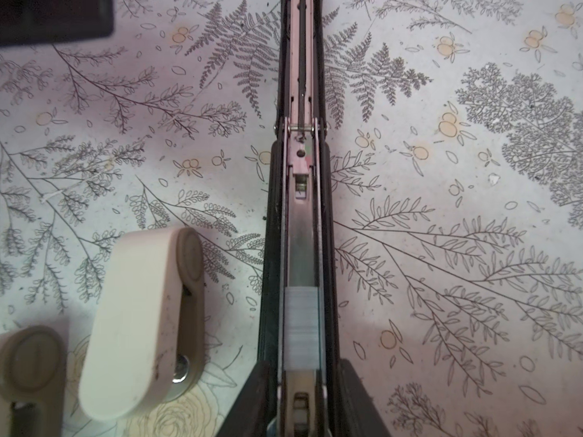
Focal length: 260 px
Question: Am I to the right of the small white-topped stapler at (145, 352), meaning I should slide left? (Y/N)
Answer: Y

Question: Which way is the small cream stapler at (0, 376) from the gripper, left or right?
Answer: Left

